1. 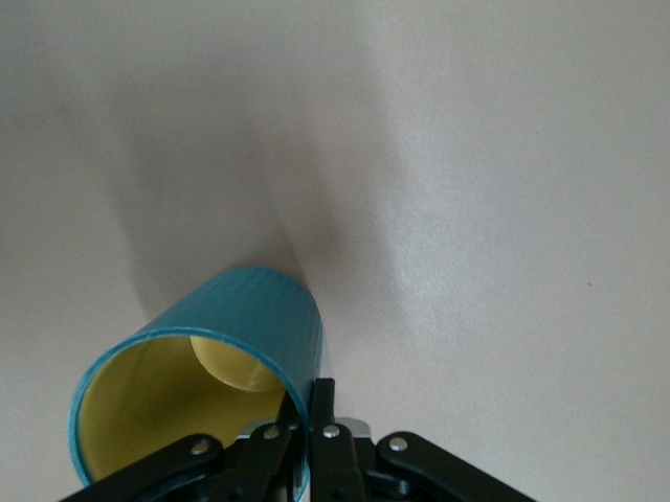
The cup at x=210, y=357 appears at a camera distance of 22.0 centimetres.
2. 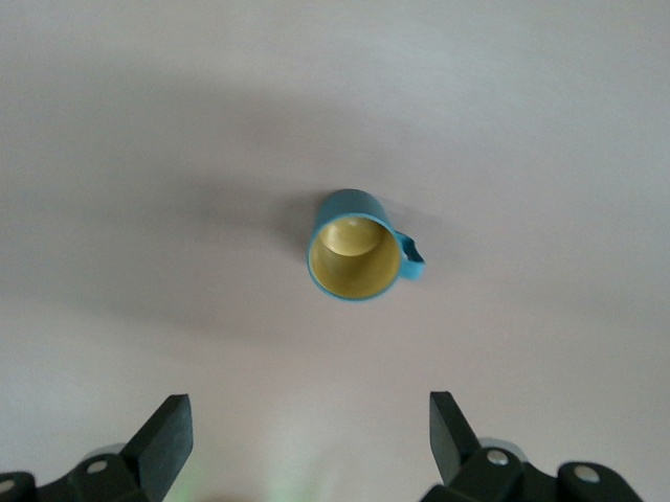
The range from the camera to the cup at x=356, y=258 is 43.6 centimetres.
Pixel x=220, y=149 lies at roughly 40.1 centimetres from the camera.
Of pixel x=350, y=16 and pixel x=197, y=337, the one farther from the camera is pixel x=197, y=337.
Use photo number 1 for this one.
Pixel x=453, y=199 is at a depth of 20.6 centimetres.
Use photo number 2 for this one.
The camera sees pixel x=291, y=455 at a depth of 55.7 centimetres.
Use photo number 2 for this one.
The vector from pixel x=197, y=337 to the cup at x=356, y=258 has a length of 21.6 centimetres.
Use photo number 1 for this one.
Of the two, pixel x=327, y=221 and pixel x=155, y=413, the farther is pixel x=327, y=221.
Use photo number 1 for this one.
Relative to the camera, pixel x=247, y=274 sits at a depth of 19.6 centimetres.
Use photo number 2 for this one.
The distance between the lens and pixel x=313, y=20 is 35.7 centimetres.
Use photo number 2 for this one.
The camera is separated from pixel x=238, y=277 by 45.4 centimetres.
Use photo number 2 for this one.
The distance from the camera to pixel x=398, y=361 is 49.6 centimetres.
